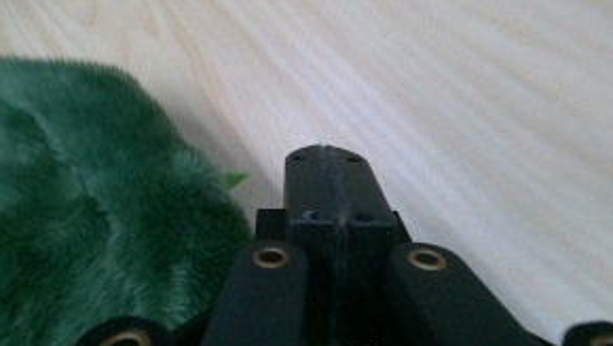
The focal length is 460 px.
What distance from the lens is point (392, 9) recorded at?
7.64 inches

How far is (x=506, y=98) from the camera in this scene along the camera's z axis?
17.0 cm

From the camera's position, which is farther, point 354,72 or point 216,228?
point 354,72

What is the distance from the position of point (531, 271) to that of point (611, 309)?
2.2cm

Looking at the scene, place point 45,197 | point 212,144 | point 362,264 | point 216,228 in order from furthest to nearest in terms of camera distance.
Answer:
point 212,144 > point 45,197 > point 216,228 > point 362,264

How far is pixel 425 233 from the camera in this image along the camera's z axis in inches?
5.90

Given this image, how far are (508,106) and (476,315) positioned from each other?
12.6 cm

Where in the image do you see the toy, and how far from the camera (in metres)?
[7,245], 0.117 metres

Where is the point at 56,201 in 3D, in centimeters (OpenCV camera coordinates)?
(-7.0, 0.8, 12.5)

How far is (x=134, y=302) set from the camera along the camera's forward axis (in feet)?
0.30

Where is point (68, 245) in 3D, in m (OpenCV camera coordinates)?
(-0.062, 0.019, 0.117)

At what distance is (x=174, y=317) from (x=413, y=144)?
4.15 inches

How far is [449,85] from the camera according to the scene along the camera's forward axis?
0.17 metres

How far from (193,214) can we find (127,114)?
1.72 inches

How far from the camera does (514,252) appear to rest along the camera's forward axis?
5.71 inches

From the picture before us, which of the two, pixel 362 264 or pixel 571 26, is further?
pixel 571 26

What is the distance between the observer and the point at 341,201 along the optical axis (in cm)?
8.3

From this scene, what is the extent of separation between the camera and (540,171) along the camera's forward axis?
156mm
